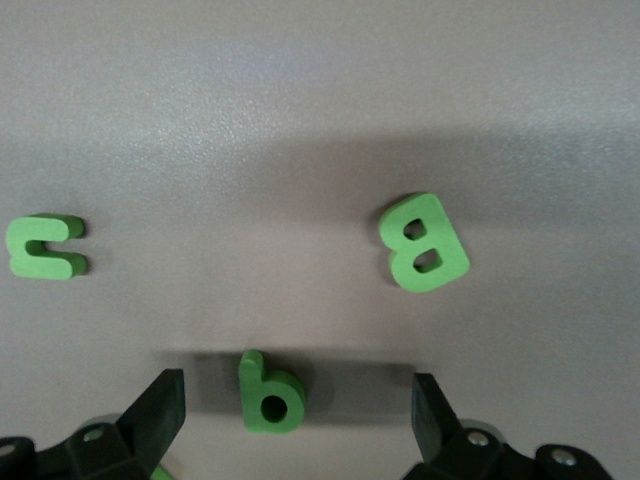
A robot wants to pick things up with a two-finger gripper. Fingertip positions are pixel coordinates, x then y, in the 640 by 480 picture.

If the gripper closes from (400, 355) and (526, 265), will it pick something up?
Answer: No

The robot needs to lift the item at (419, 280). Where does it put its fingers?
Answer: [[356, 271], [479, 210]]

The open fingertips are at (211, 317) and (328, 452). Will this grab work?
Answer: Yes

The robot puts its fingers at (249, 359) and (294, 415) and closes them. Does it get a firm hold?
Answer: No

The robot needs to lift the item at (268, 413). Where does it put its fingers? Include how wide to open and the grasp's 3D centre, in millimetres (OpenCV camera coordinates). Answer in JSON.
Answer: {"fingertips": [[217, 392], [332, 384]], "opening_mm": 46, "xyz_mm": [-19, 57, 153]}

